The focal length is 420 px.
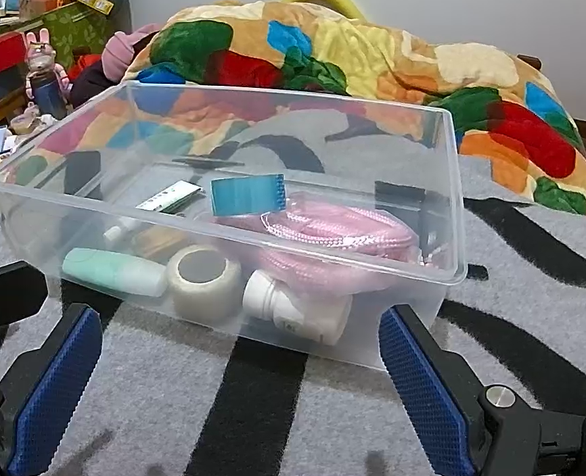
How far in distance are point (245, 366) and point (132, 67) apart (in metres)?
0.754

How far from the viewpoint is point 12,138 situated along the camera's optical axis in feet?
2.612

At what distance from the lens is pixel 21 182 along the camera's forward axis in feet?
0.730

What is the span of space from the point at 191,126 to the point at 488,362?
27.1cm

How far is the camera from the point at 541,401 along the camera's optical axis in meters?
0.169

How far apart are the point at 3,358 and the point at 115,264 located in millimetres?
91

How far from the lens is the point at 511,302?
22.3 centimetres

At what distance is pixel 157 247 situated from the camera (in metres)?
0.182

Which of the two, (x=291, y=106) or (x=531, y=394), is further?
(x=291, y=106)

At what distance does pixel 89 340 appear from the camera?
100mm

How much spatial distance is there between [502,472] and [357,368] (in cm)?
13.9

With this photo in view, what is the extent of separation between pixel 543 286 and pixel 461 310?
0.064 metres

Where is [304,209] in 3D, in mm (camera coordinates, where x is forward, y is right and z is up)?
(214, 6, 14)

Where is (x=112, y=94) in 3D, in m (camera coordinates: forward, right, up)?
(0.293, -0.140, 0.113)

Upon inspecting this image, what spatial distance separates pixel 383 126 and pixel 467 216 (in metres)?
0.090

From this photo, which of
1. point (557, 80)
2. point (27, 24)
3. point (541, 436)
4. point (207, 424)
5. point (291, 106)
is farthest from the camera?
point (557, 80)

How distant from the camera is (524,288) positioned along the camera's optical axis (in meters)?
0.230

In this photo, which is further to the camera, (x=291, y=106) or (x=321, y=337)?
(x=291, y=106)

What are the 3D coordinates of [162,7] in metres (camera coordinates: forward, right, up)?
(1.638, -0.575, 1.059)

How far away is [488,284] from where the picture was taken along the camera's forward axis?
0.236 metres

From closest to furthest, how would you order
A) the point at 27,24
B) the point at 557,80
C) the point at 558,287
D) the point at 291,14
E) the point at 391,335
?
the point at 391,335, the point at 558,287, the point at 291,14, the point at 27,24, the point at 557,80

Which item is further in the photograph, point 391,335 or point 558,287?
point 558,287

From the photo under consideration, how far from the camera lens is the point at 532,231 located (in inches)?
10.71
